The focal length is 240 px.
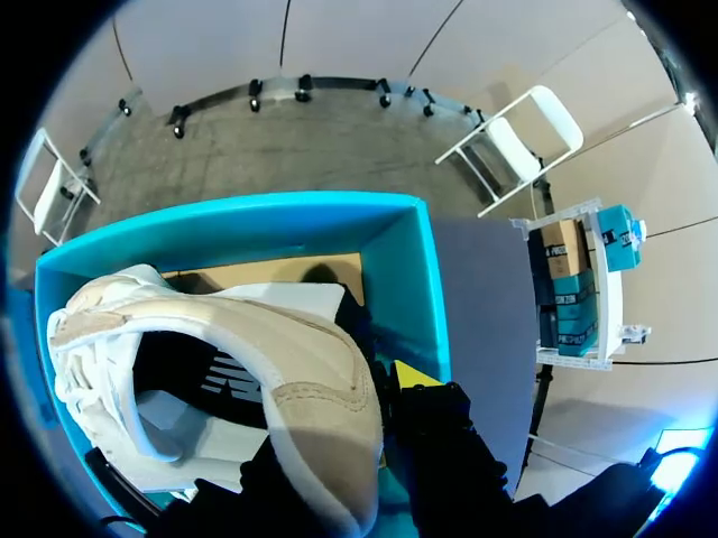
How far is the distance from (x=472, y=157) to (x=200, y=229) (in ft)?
5.807

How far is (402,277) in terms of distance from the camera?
16.7 centimetres

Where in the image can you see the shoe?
(226, 371)

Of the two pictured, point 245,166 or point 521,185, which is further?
point 521,185

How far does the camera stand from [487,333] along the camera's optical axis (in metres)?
0.318

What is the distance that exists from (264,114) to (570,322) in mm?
2022

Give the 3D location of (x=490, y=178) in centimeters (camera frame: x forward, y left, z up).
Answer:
(147.6, -84.5, 71.0)

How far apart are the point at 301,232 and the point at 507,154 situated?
47.29 inches

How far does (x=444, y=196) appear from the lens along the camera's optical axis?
4.271ft

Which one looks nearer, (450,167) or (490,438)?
(490,438)

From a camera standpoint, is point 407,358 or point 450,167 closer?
point 407,358

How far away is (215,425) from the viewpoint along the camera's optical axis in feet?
0.328

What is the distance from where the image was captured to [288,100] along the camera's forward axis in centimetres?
106.8

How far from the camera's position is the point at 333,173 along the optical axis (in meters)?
1.099

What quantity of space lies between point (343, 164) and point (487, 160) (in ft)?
3.701

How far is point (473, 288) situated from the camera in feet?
1.039

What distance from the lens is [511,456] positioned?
318mm

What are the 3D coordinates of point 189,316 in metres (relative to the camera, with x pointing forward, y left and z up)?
(0.069, 0.071, -0.016)
